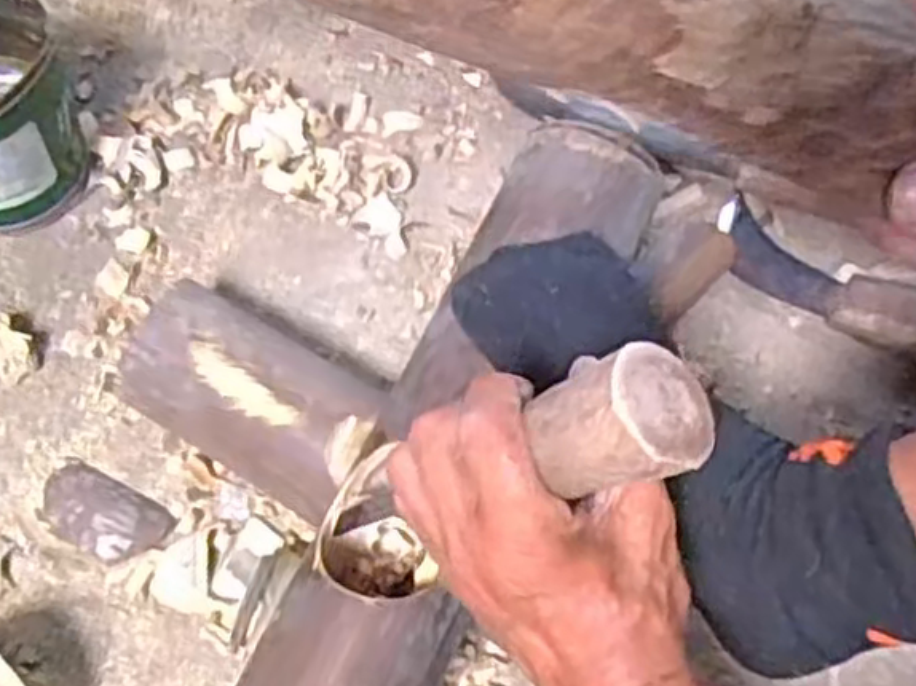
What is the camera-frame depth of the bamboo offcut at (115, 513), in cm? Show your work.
Edges: (46, 480), (164, 545)
Physical size across the view ≈ 7.2 cm
Size in the image = √((164 − 46)² + (545 − 480)²) = 135 px
Focal length ≈ 1050 px
Depth = focal length × physical size / size in the image = 1050 × 7.2 / 135 = 56.0 cm
